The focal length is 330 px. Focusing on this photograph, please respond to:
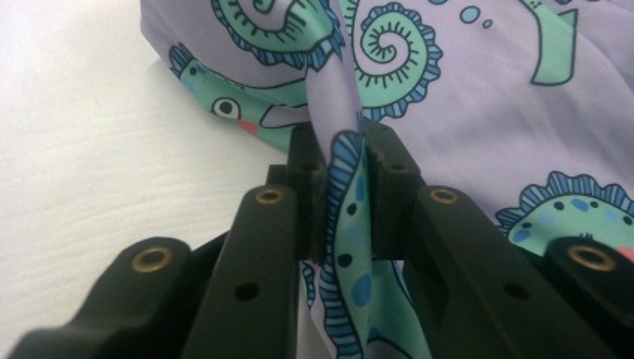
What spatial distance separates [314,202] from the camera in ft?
0.27

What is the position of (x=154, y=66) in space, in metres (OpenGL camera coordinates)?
(-0.060, 0.042, -0.120)

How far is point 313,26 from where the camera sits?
0.261 ft

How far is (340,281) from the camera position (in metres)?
0.08

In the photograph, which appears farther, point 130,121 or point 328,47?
point 130,121

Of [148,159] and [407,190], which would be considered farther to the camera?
[148,159]

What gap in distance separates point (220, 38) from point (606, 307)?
0.337 ft

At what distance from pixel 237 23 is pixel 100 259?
0.262 feet

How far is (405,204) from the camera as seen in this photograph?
83 mm

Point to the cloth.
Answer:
[480, 97]

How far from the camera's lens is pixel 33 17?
0.12 metres

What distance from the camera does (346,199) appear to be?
0.08 m

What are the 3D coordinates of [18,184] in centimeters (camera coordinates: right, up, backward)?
(-9.4, -0.2, -10.2)

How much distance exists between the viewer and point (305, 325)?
0.303 feet

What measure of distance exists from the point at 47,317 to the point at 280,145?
0.273 ft

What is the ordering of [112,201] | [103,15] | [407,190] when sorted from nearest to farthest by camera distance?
1. [407,190]
2. [112,201]
3. [103,15]

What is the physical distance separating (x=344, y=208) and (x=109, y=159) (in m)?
0.08

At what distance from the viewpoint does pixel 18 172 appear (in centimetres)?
10.3
